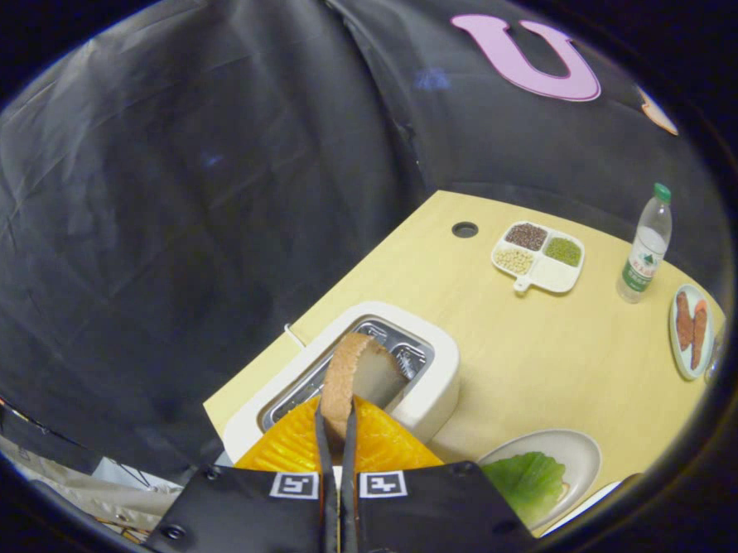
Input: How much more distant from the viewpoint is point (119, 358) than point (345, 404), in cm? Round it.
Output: About 34 centimetres further away.
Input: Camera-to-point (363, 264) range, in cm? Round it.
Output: About 53 centimetres.
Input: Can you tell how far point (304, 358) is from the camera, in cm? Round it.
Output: 20 centimetres.
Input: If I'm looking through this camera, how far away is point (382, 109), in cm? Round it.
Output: 58 centimetres or so.
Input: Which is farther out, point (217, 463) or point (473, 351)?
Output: Point (217, 463) is further.
